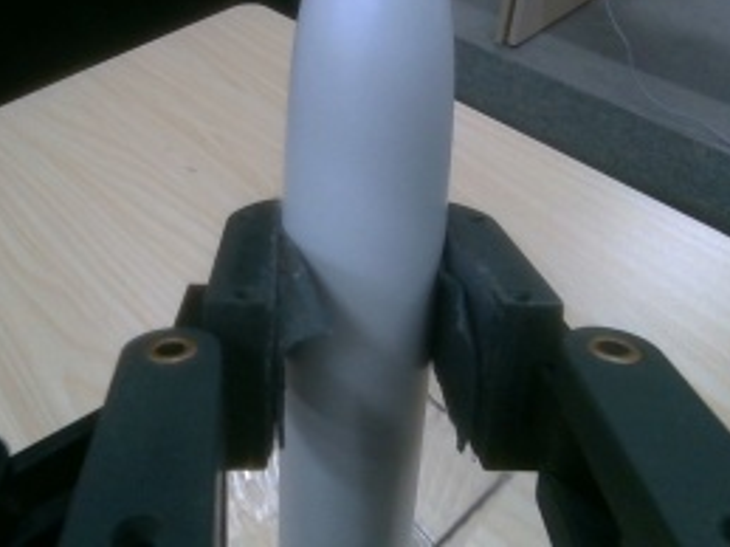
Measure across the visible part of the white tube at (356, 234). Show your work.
True size: about 2.2 cm
Edges: (287, 230), (442, 239)
Size in the image = sqrt((442 - 287)^2 + (239 - 230)^2) = 155 px
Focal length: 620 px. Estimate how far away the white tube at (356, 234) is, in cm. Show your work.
Depth = focal length * true size / size in the image = 620 * 2.2 / 155 = 8.8 cm
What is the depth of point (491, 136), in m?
0.465
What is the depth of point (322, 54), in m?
0.082
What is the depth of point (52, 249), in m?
0.400
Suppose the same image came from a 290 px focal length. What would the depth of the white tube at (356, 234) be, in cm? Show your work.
Depth = focal length * true size / size in the image = 290 * 2.2 / 155 = 4.1 cm
